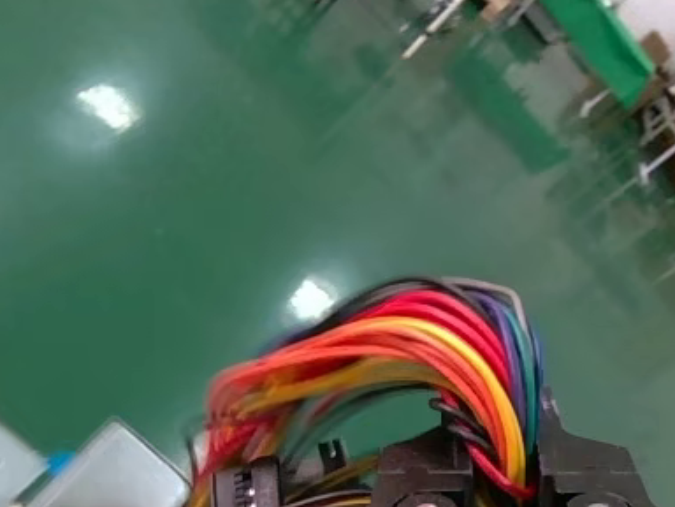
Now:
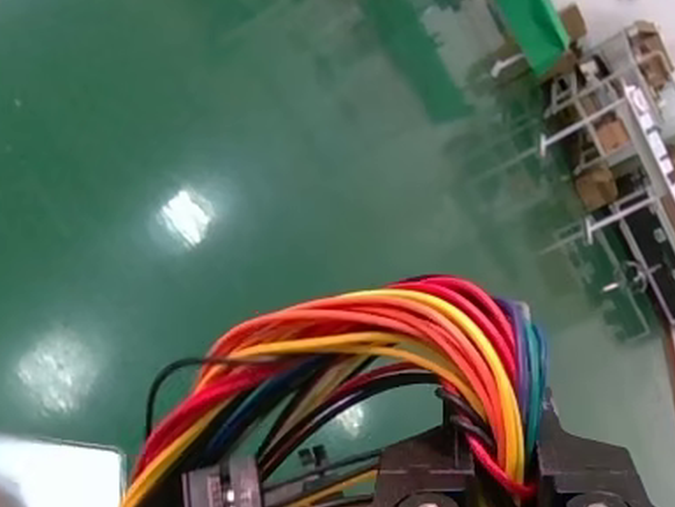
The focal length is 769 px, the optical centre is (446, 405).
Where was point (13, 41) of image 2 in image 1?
[150, 175]
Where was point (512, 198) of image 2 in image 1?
[621, 230]
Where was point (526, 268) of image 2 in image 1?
[646, 297]
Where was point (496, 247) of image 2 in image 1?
[612, 281]
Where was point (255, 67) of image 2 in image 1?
[358, 155]
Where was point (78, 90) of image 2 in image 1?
[207, 206]
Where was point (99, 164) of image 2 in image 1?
[233, 268]
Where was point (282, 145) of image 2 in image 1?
[391, 220]
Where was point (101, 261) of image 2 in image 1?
[244, 354]
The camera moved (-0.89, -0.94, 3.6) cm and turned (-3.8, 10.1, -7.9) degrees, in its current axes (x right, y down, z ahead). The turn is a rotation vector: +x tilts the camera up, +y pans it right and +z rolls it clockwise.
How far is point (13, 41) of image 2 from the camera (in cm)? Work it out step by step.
Match in image 1: (150, 175)
Lens distortion: small
With the camera's turn undone = (150, 175) rotated by (3.8, -10.1, 7.9) degrees = (15, 42)
Disparity in x = 15 - 13 = 2 px, too small to triangulate
Depth by eye ≈ 158.6 cm
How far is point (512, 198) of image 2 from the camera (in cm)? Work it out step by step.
Match in image 1: (621, 230)
Lens distortion: small
With the camera's turn undone = (621, 230) rotated by (3.8, -10.1, 7.9) degrees = (510, 197)
Disparity in x = 510 - 512 = -2 px, too small to triangulate
Depth by eye ≈ 489.1 cm
